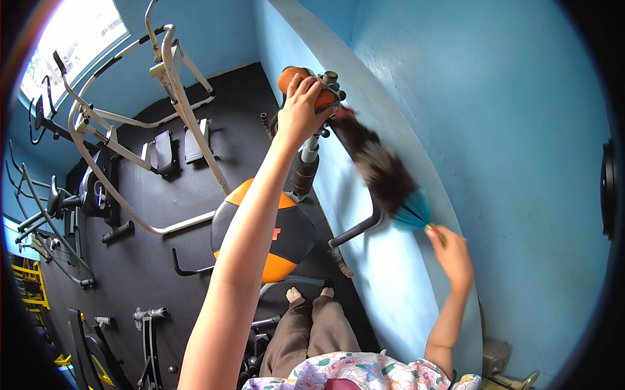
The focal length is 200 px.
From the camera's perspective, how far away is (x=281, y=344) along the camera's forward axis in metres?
0.486

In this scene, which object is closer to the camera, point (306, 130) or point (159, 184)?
point (306, 130)

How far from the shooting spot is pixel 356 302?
45.67 inches

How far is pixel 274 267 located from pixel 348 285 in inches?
26.18

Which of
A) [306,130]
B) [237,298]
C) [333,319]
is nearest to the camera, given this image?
[237,298]

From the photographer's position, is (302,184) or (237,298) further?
(302,184)

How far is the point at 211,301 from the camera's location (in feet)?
0.561

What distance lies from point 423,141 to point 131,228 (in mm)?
2624

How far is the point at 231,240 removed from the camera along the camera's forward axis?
207 millimetres

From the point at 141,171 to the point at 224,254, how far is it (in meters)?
1.850

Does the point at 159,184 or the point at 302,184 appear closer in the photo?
the point at 302,184

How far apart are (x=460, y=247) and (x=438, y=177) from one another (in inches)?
9.56

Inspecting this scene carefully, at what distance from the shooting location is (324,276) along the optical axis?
1.166 meters

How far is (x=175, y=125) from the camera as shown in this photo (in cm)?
145.1

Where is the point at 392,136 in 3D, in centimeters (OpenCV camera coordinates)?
(20.3, -13.1, 45.8)

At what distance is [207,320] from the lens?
0.154 m

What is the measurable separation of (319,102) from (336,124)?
14.0 cm

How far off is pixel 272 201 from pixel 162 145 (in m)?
1.588

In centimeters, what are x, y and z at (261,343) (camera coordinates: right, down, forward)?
(-30.7, 95.5, 94.9)

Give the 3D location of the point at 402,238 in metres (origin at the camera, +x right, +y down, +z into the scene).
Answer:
(0.221, 0.118, 0.442)

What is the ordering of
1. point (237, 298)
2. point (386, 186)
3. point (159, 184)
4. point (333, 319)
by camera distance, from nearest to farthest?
point (237, 298)
point (386, 186)
point (333, 319)
point (159, 184)

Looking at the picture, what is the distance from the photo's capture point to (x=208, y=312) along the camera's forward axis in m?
0.161

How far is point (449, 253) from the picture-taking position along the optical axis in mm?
250
